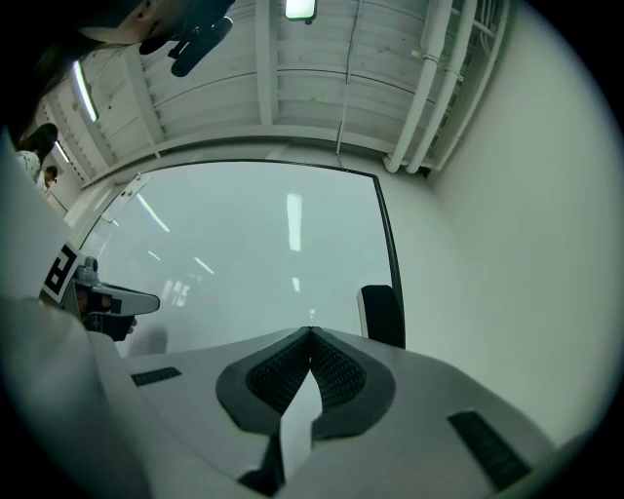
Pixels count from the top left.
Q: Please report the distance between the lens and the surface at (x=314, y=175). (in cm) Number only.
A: 42.1
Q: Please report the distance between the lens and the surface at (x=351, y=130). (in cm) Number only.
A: 119.7
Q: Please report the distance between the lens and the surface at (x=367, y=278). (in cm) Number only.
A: 25.7
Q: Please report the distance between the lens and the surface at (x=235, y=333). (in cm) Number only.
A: 19.0
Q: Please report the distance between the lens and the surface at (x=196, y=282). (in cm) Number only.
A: 22.4
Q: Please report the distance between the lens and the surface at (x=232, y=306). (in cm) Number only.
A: 21.2
